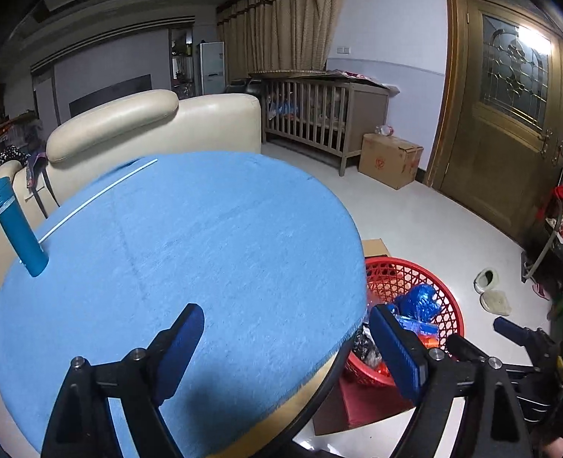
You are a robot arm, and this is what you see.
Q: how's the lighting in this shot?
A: it's bright enough to see the room clearly, with a strong glare on the door's glass.
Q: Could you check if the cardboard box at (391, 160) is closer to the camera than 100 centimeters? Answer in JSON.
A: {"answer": false}
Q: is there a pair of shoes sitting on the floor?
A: yes, there's a light-coloured pair on the floor over on the right.
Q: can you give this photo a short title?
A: robot grippers beside a blue-covered round table in a living room.
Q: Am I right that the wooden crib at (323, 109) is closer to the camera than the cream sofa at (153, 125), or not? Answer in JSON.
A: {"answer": false}
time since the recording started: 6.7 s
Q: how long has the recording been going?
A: it's been going for 6.7 seconds.
